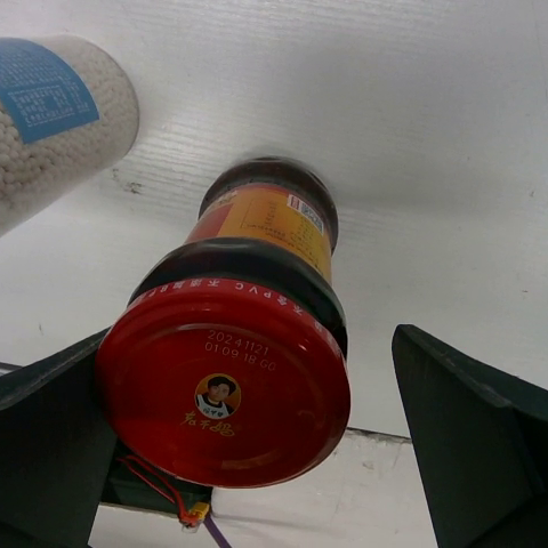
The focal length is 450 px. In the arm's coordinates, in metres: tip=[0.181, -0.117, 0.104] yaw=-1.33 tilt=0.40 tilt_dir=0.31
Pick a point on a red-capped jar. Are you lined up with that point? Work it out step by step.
Red-capped jar: at (222, 376)
Spot straight below the gripper: (265, 332)
Gap right in the image ≈ -0.007 m
Gap up in the image ≈ 0.015 m (as if seen from straight overhead; perspective puts the point's pixel below the landing spot)
Image right, in the arm's axes = (cos(yaw), sin(yaw)) = (cos(-1.33), sin(-1.33)) = (0.238, -0.971)
Image up, in the arm's axes = (-sin(yaw), cos(yaw)) = (0.971, 0.238)
Move = gap right × image right + gap up × image up = -0.007 × (0.238, -0.971) + 0.015 × (0.971, 0.238) = (0.013, 0.010) m
Goal = tip + move = (0.181, -0.117) + (0.013, 0.010) = (0.194, -0.107) m
Length of the move = √(0.013² + 0.010²) = 0.016 m
Lined up (within 0.02 m)? 0.016 < 0.02, so yes
